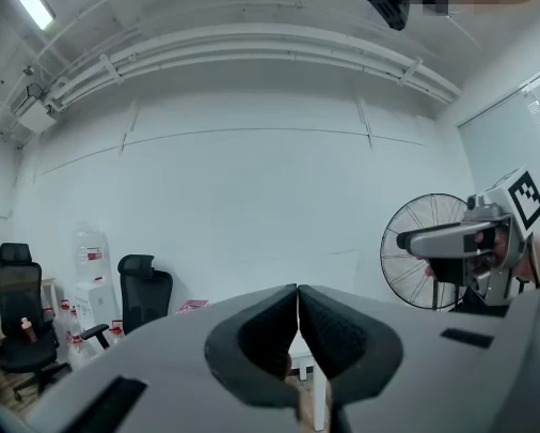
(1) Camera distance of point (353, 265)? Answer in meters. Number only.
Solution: 1.155
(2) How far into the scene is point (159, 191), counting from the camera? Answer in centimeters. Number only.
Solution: 128.0
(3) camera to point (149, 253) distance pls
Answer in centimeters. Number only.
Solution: 123.9
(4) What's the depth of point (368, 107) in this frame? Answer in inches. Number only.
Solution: 50.3
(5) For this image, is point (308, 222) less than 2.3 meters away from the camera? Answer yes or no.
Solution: yes
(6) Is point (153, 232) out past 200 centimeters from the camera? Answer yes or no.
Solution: no
